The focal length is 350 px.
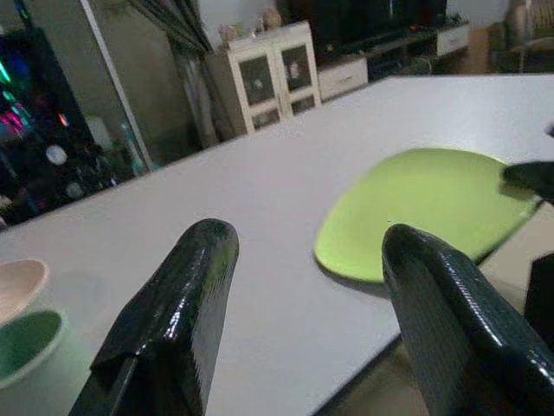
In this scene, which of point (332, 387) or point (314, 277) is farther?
point (314, 277)

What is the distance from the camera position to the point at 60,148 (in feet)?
3.179

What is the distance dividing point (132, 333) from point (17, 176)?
113.8 centimetres

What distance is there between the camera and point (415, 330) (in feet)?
0.266

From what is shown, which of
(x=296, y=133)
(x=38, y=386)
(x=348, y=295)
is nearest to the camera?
(x=38, y=386)

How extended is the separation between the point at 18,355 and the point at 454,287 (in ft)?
1.130

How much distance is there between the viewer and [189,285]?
0.219 ft

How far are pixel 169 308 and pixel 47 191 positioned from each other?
1126mm

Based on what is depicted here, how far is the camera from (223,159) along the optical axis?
2.715ft

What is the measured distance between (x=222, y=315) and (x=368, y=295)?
0.911 ft

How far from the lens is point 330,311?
33.2 centimetres

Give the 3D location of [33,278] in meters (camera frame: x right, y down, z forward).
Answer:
(-0.279, 0.080, 0.396)

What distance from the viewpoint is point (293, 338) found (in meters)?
0.313

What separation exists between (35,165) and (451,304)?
1.147 m

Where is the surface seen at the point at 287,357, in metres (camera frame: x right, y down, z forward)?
(0.006, 0.126, 0.297)

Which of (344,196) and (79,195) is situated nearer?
(344,196)

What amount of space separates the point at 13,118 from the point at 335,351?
4.143 ft

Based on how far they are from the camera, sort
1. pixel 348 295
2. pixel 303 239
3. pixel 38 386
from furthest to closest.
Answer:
pixel 303 239, pixel 348 295, pixel 38 386

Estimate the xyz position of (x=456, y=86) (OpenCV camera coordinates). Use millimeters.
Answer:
(458, -316, 911)

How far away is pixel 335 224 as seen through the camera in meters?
0.451

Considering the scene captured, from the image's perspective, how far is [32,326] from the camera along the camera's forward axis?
0.287 metres

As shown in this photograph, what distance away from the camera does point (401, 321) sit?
92 mm

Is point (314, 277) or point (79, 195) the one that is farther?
point (79, 195)
